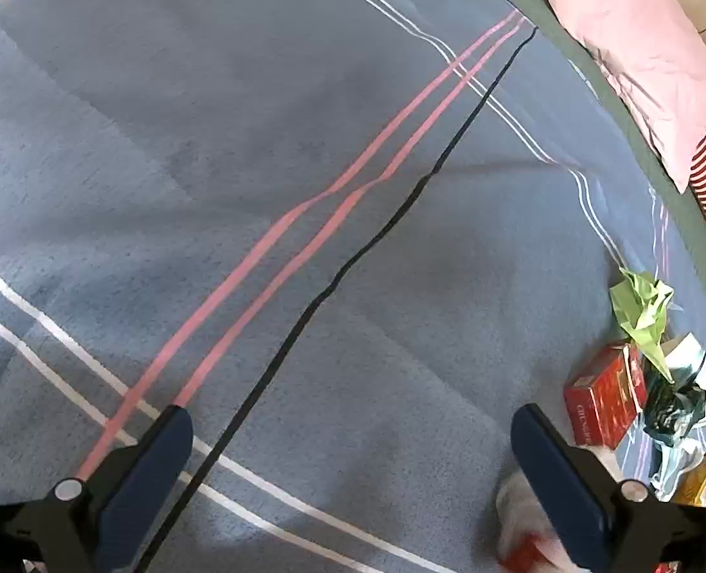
Question: Need to know if the point at [171, 373] is further from the camera than the point at [498, 262]. Reply YES or NO.
Answer: NO.

Question: Which one is less deep in the scene, the point at [647, 172] or the point at [359, 142]?
Answer: The point at [359, 142] sits closer.

Question: How much deeper does the point at [579, 119] sit in the image than the point at [54, 393]?
Answer: by 25.8 centimetres

Question: Work out how far the point at [70, 99] is from the camera's viewpoint.
Answer: The camera is 12.6 centimetres from the point at [70, 99].

